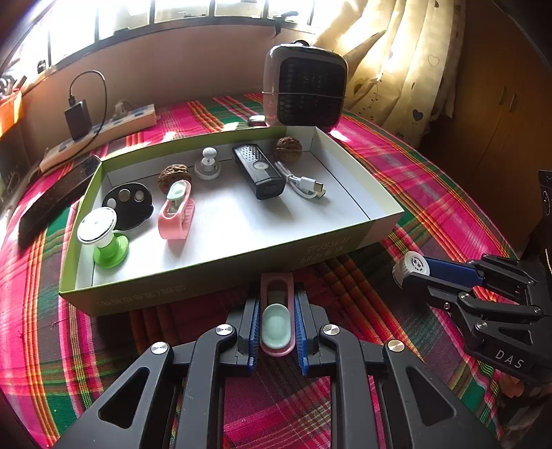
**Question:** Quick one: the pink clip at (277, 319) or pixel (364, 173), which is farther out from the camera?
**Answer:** Pixel (364, 173)

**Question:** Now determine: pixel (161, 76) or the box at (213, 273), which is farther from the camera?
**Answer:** Pixel (161, 76)

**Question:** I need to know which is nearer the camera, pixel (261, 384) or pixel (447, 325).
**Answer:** Pixel (261, 384)

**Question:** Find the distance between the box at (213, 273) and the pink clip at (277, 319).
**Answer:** 40 millimetres

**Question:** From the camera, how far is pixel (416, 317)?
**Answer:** 125 millimetres

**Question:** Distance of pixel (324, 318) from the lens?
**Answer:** 88 millimetres

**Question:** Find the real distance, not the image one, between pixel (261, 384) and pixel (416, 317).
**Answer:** 118 millimetres

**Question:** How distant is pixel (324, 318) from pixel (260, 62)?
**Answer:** 576 millimetres

